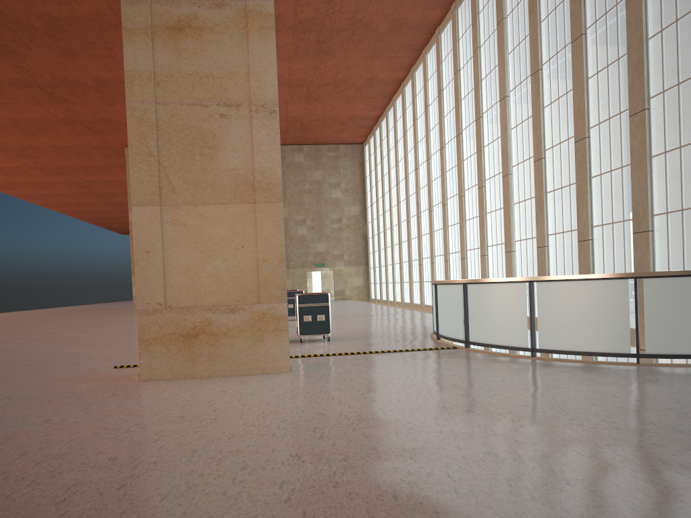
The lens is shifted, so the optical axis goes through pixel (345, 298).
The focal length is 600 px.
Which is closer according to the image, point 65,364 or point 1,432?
point 1,432

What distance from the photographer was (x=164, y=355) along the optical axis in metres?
12.1

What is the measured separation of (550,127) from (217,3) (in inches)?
605

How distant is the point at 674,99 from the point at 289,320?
66.1ft

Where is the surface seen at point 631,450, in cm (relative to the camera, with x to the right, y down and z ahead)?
(285, 152, 596)

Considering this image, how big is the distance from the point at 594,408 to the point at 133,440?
5.91m

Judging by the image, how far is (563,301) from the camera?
12.4m

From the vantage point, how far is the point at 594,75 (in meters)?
20.0

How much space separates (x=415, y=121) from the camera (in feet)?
142

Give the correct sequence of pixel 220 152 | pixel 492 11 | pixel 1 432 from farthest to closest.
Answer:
pixel 492 11 > pixel 220 152 > pixel 1 432

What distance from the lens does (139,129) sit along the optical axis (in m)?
11.9

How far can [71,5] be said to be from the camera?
32.1m

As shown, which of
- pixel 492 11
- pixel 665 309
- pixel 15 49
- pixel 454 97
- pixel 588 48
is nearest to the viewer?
pixel 665 309

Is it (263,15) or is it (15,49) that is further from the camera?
(15,49)

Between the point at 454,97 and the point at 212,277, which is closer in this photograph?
the point at 212,277

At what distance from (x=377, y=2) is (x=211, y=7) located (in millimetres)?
23958

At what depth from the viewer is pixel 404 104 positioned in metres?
46.4

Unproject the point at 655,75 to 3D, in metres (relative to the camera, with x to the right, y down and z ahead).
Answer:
(8.77, -6.29, 16.89)

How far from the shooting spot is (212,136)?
39.8 ft

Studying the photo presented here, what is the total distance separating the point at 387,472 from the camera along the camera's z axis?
5.61m

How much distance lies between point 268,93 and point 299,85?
119 ft

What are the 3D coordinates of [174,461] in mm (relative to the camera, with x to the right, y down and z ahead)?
(-1801, 1716, 6288)

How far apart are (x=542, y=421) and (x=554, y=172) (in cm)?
1790
